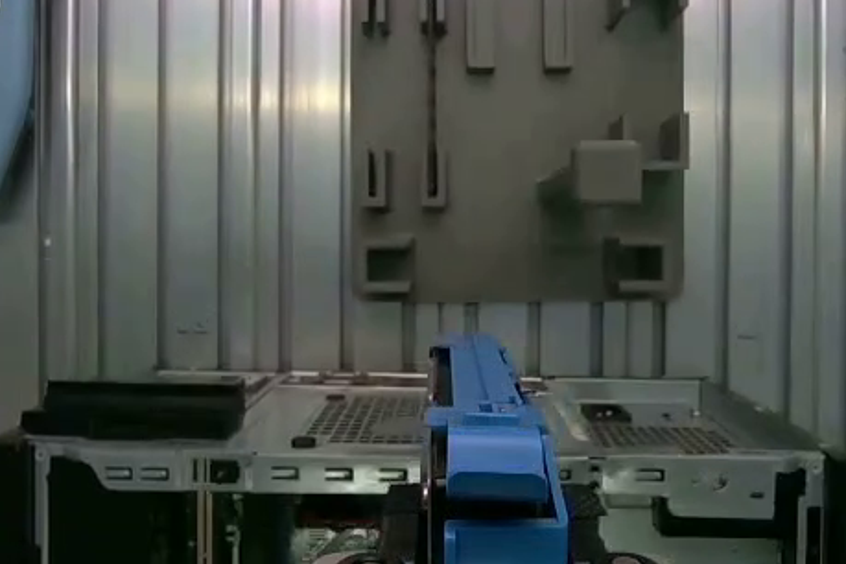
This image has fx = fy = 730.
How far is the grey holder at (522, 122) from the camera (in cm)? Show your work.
True span ≈ 20.2 cm
Opposite edges: (353, 129), (687, 125)
Span in the image = sqrt((687 - 353)^2 + (129 - 125)^2) = 334 px
Distance from the camera = focal length * true span / span in the image = 730 * 20.2 / 334 = 44.1 cm
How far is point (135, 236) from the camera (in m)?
0.474
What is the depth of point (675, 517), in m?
0.302
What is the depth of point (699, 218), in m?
0.465
